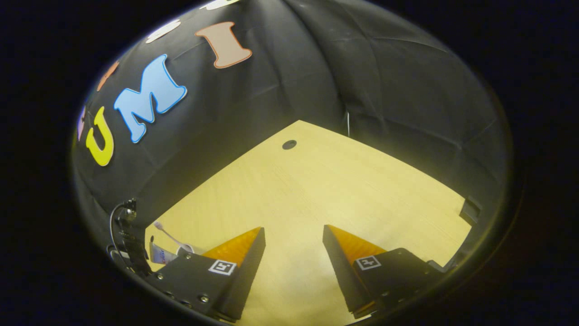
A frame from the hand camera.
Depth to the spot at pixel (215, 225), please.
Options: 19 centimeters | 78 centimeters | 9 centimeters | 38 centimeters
38 centimeters
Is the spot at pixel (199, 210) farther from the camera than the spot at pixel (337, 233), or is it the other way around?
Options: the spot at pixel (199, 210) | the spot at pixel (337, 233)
the spot at pixel (199, 210)
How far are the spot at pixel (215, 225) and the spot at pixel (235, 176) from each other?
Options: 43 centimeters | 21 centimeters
21 centimeters
